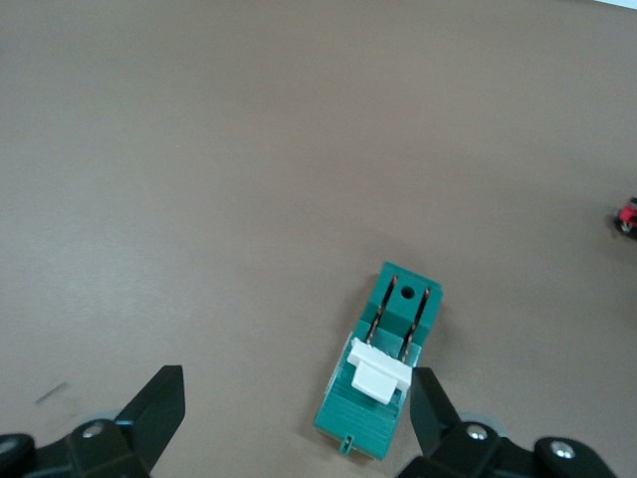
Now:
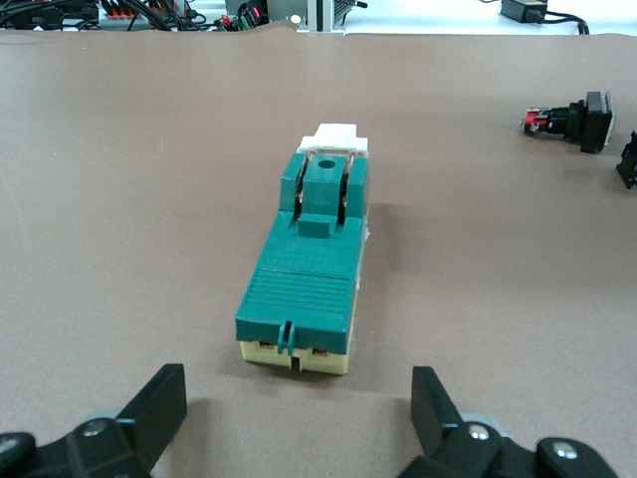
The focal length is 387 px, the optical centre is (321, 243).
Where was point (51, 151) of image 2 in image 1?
[174, 140]
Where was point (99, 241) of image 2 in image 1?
[216, 274]
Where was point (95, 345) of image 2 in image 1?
[216, 383]
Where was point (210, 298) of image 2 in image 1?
[295, 361]
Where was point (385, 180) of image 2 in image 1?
[458, 260]
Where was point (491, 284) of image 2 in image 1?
[506, 408]
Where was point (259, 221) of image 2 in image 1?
[341, 285]
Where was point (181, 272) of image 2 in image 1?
[277, 328]
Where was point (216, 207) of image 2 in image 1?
[309, 258]
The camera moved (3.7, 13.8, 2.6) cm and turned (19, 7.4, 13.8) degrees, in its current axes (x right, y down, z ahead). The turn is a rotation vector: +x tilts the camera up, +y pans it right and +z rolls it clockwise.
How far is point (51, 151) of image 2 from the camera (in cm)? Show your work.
In image 1: (174, 140)
Lens distortion: small
With the camera's turn undone = (174, 140) rotated by (-19, -7.4, -13.8) degrees = (111, 313)
Disparity in y = 313 − 151 = 162 px
Pixels from centre = 313 − 243 = 70 px
Depth = (focal length × move down − pixels from centre × move ahead) / disparity = (387 × 13.8 − 70 × 2.6) / 162 = (5340.6 − 182) / 162 = 5158.6 / 162 = 31.8 cm
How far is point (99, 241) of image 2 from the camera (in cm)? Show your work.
In image 1: (216, 274)
Lens distortion: small
With the camera's turn undone = (216, 274) rotated by (-19, -7.4, -13.8) degrees = (175, 452)
Disparity in y = 452 − 241 = 211 px
Pixels from centre = 452 − 243 = 209 px
Depth = (focal length × move down − pixels from centre × move ahead) / disparity = (387 × 13.8 − 209 × 2.6) / 211 = (5340.6 − 543.4) / 211 = 4797.2 / 211 = 22.7 cm
